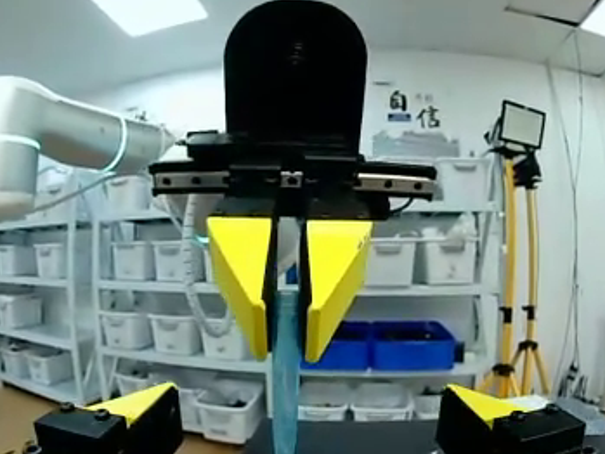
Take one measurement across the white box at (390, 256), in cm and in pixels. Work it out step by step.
Physical size ≈ 23.2 cm
Endpoints: (390, 238), (390, 286)
Size in pixels = 286 - 238 = 48 px
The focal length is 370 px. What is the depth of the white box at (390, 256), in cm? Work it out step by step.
Distance = focal length × physical size / size in pixels = 370 × 23.2 / 48 = 178.8 cm
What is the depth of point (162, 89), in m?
2.549
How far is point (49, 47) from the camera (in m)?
1.848
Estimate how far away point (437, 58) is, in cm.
228.1
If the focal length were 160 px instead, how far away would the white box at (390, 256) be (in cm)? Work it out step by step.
Distance = focal length × physical size / size in pixels = 160 × 23.2 / 48 = 77.3 cm
